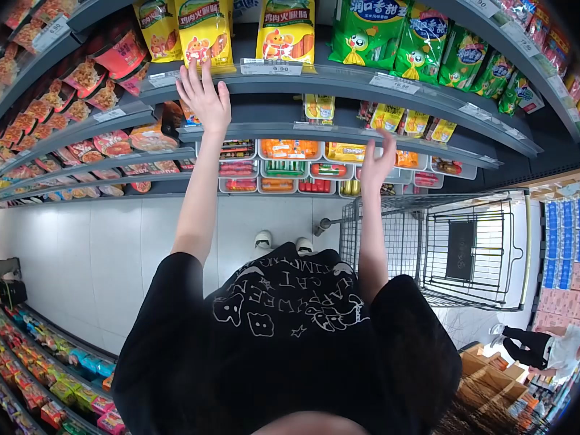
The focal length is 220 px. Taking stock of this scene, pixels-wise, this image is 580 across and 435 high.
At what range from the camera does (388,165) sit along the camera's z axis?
395 mm

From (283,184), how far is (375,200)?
0.884 meters

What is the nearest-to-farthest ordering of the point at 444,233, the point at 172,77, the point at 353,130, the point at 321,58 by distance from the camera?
the point at 172,77, the point at 321,58, the point at 353,130, the point at 444,233

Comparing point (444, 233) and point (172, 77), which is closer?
point (172, 77)

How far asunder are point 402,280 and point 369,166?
8.54 inches

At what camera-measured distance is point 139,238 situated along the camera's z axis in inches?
51.10

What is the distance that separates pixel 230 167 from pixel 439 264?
1093 mm

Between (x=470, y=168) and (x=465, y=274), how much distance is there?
1.565 ft

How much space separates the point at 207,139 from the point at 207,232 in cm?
17.5

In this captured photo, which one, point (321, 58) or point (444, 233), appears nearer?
point (321, 58)

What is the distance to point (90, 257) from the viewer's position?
1.251 m

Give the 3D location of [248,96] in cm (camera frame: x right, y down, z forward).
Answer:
(-12.0, -36.1, 58.8)

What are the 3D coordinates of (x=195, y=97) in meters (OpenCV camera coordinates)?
(-0.164, -0.214, 0.328)

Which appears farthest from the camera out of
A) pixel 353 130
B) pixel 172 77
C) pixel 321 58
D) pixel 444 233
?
pixel 444 233

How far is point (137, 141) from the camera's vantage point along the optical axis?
0.544 metres

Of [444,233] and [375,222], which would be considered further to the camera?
[444,233]

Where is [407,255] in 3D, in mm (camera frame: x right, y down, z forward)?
(577, 183, 976)

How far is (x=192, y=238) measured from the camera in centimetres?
31.7

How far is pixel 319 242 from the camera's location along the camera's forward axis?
133.5 centimetres

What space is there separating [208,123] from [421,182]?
105.5cm

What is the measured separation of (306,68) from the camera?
1.053 ft

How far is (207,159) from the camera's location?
371mm

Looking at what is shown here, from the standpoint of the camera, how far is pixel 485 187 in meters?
0.727
